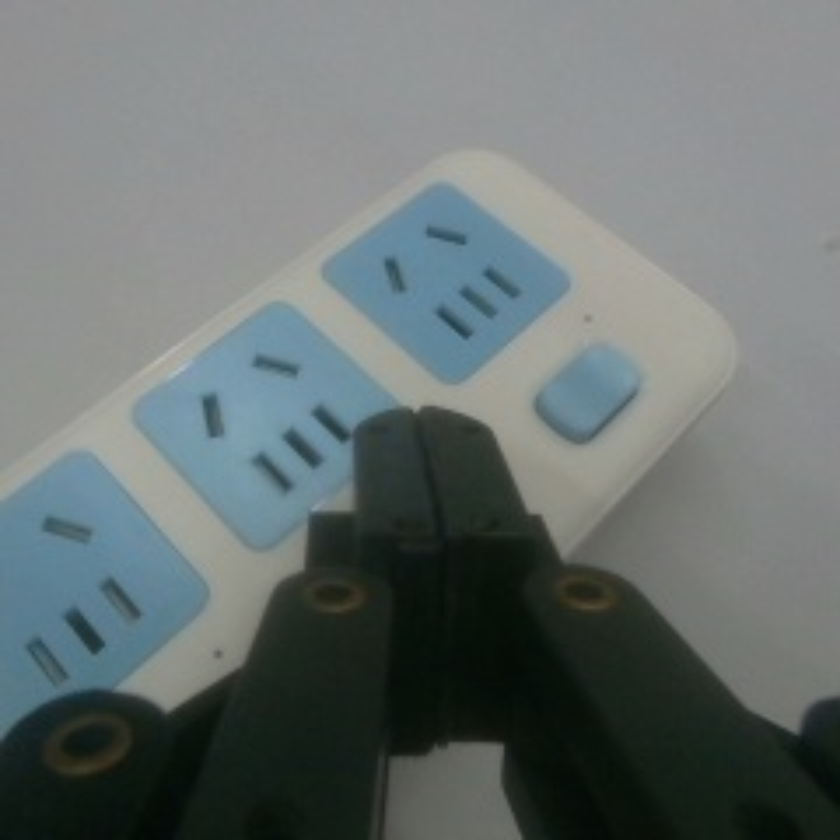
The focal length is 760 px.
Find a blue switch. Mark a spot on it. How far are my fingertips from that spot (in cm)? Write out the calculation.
Where the fingertips would meet: pixel (409, 464), depth ≈ 11.2 cm
Blue switch: pixel (589, 393), depth ≈ 12.8 cm
Forward = object depth - fingertip depth = 12.8 - 11.2 = 1.6 cm
Right of the fingertips ≈ 3.2 cm
Down from the fingertips ≈ -1.1 cm
Distance = sqrt(forward^2 + right^2 + down^2) = sqrt(1.6^2 + 3.2^2 + (-1.1)^2) = 3.7 cm
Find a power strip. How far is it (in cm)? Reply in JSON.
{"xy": [477, 306], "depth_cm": 13.6}
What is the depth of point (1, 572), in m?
0.112
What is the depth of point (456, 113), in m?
0.200
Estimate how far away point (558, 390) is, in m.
0.128
